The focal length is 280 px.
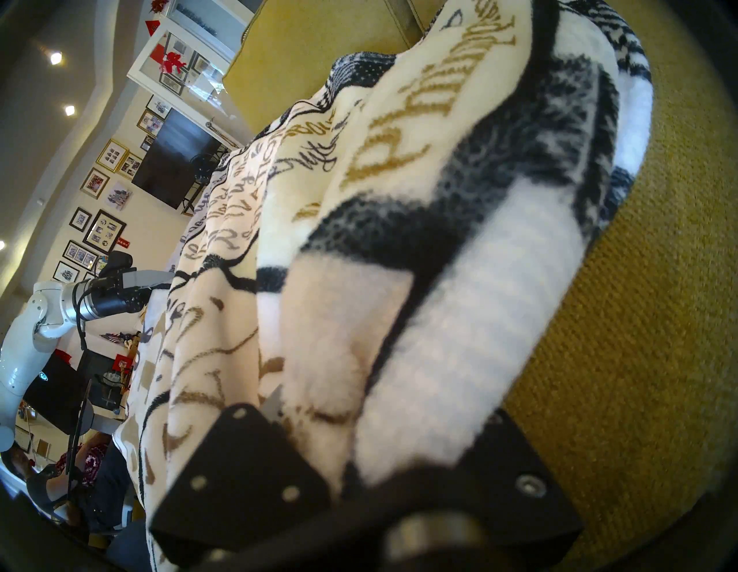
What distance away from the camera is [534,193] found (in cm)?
6.5

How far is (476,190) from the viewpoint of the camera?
0.070 metres

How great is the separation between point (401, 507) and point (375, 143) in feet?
0.349

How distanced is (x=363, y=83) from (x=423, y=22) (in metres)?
0.203

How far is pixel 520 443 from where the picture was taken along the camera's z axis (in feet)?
0.199

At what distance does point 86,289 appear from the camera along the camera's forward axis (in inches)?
16.43

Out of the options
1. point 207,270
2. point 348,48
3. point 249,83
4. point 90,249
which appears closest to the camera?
point 207,270

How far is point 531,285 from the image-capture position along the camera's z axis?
62mm

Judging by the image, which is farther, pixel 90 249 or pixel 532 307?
pixel 90 249

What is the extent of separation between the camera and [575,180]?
2.51 inches

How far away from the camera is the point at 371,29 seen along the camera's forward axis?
39.7 centimetres

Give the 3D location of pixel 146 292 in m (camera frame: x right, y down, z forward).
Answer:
(-0.388, 0.018, 0.460)

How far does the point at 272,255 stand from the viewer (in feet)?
0.425

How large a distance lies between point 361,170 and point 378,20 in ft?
1.575

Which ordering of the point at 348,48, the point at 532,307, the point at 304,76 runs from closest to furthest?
the point at 532,307 < the point at 348,48 < the point at 304,76

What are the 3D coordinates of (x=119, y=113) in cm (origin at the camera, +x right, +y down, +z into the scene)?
(-371.4, -257.7, 339.6)

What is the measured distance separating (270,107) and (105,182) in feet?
16.456

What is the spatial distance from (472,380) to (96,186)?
224.53 inches

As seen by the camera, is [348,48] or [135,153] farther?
[135,153]

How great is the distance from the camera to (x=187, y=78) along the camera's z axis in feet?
8.990

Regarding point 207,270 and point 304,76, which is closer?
point 207,270

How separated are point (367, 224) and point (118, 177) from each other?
5611 millimetres

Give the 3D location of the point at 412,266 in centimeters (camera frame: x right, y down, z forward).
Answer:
(1.2, -0.4, 7.1)
